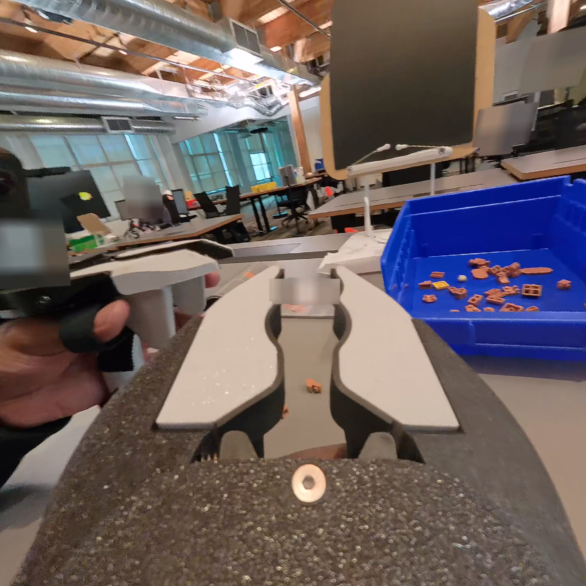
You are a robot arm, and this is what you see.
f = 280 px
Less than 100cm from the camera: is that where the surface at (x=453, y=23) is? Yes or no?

Yes.

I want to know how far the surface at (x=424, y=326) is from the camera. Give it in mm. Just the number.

90

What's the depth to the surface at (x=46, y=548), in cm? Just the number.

5

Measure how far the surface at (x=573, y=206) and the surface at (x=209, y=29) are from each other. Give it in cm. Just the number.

457

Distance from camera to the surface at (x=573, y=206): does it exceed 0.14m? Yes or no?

Yes.

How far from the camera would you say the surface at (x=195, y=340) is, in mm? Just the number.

86

